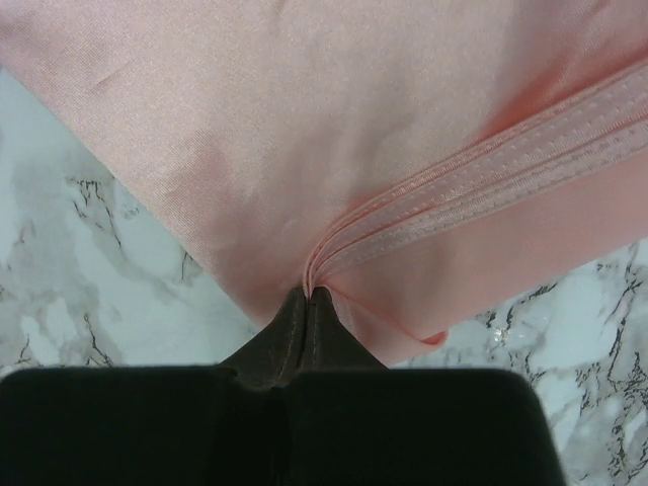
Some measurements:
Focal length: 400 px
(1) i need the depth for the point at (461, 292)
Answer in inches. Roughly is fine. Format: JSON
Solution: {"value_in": 6}
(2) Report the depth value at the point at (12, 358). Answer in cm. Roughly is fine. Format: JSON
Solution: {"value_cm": 19}
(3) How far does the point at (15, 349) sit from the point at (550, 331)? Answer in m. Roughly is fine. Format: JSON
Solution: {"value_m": 0.24}
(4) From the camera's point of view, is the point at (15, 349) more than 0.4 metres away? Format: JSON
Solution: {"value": false}
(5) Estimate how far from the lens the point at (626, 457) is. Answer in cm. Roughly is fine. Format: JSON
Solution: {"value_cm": 17}
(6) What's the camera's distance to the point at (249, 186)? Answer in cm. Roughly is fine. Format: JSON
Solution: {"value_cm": 13}
